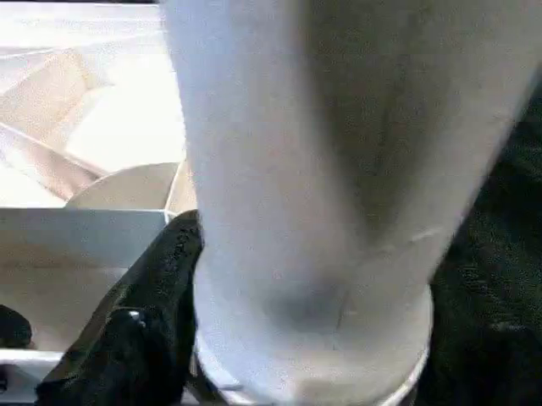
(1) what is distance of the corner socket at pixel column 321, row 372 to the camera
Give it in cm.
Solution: 7.0
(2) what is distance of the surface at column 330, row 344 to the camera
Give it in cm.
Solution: 6.8
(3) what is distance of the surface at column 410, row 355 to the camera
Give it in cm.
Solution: 7.2
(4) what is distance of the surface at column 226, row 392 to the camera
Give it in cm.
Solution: 7.4
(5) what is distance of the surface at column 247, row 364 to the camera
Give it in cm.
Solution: 7.1
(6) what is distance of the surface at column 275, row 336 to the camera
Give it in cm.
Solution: 6.7
